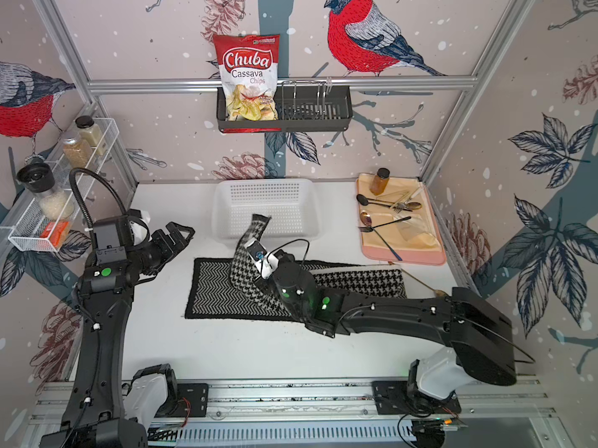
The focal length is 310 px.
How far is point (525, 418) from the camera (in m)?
0.74
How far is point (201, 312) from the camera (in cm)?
88.8
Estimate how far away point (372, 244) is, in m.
1.03
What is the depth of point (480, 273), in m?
0.97
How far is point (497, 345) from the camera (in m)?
0.45
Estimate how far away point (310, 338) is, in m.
0.85
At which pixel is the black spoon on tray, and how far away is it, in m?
(362, 199), 1.153 m
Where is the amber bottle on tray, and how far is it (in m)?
(378, 184), 1.146 m
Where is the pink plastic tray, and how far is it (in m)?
(404, 226), 1.079 m
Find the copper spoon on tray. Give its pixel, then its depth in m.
(364, 217), 1.089 m
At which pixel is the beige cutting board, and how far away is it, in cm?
(402, 216), 110.9 cm
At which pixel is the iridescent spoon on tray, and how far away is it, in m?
(411, 204), 1.137 m
